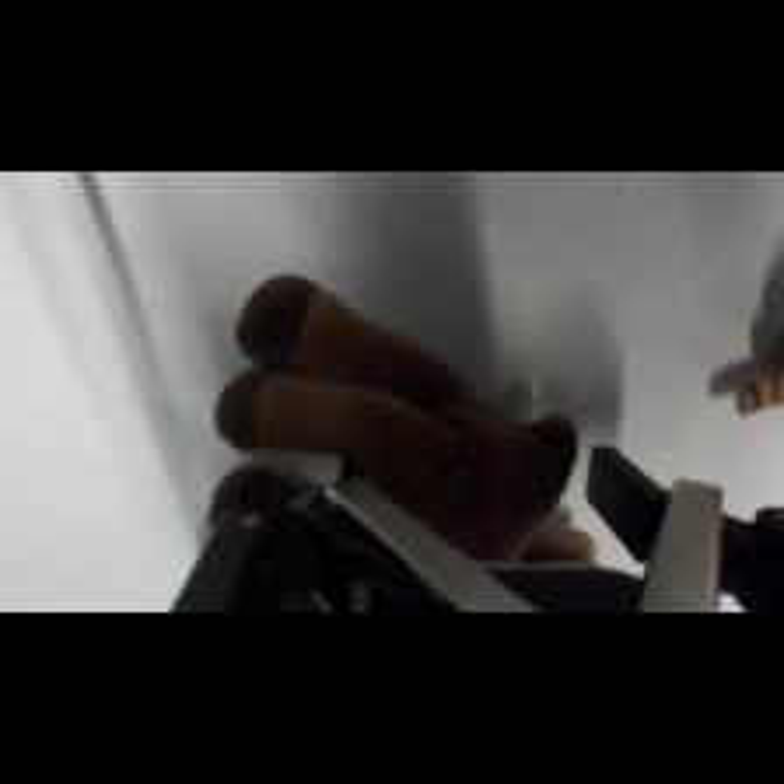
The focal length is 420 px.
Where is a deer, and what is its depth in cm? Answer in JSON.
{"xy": [393, 421], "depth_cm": 12.0}
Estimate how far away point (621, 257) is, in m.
0.154
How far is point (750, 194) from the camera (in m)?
0.149
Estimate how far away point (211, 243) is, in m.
0.147
